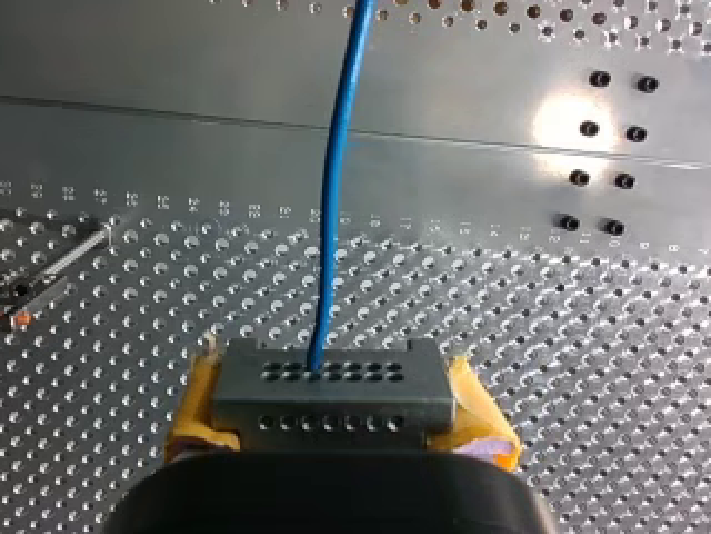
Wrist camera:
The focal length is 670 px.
Depth estimate for the orange-tipped clip @ (3, 301), please.
A. 30.5 centimetres B. 107.8 centimetres C. 16.2 centimetres D. 57.3 centimetres
-> A. 30.5 centimetres
What is the depth value of the spot at pixel (78, 388)?
A. 25.9 centimetres B. 14.5 centimetres C. 46.4 centimetres
-> C. 46.4 centimetres
Work out how far the spot at pixel (454, 30) is from the camera's viewpoint.
A. 41.2 centimetres B. 70.0 centimetres
-> A. 41.2 centimetres
How far off is the spot at pixel (645, 110) from whoever took this picture?
A. 112.7 centimetres B. 69.8 centimetres C. 43.2 centimetres
-> C. 43.2 centimetres
Find the depth of the spot at pixel (121, 216).
A. 71.2 centimetres B. 43.2 centimetres C. 117.5 centimetres D. 193.6 centimetres
-> B. 43.2 centimetres
Going by depth from the camera, is the spot at pixel (67, 58) the nearer one relative to the spot at pixel (78, 506)?
A. Yes B. No
-> A. Yes
camera to the spot at pixel (621, 261) distance pls
A. 45.9 centimetres B. 90.5 centimetres C. 23.3 centimetres
-> A. 45.9 centimetres
